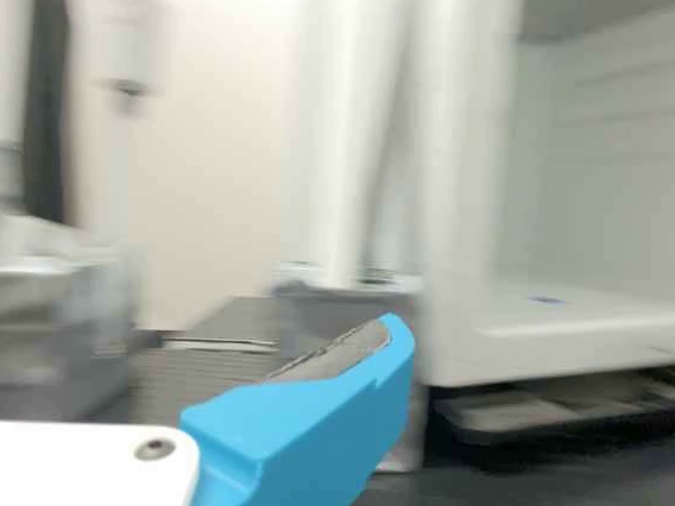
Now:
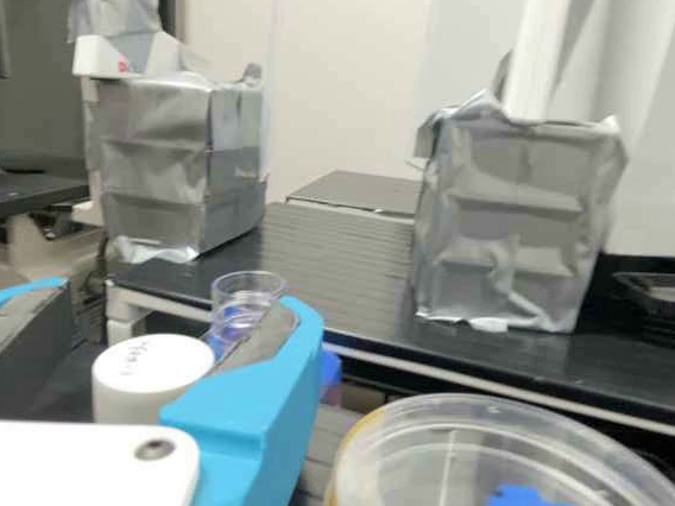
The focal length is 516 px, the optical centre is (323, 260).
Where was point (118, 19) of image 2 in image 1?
out of view
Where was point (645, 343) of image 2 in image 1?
[483, 472]
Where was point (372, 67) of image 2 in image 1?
[264, 195]
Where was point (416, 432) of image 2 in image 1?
out of view
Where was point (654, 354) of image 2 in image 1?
[488, 484]
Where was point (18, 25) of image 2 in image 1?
out of view
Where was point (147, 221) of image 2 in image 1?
[4, 404]
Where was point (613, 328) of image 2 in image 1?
[458, 457]
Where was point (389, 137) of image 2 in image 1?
[287, 256]
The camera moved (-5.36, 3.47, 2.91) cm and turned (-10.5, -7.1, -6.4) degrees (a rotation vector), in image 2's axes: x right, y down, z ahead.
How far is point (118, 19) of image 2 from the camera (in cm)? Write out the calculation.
Match in image 1: out of view, so can't triangulate
Depth by eye ~ 33.2 cm
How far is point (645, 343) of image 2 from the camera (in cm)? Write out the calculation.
Match in image 1: (483, 472)
Lens distortion: small
Corrected for the turn = (483, 472) rotated by (10.5, 7.1, 6.4) degrees = (525, 394)
Shift in x = 525 - 645 = -120 px
Pixels from centre = 525 - 323 = 202 px
Depth = (focal length * move right - pixels from centre * move ahead) / shift = (516 * (-5.36) - 202 * 2.91) / (-120) = (-2765.76 - 587.82) / (-120) = -3353.58 / (-120) = 27.9 cm
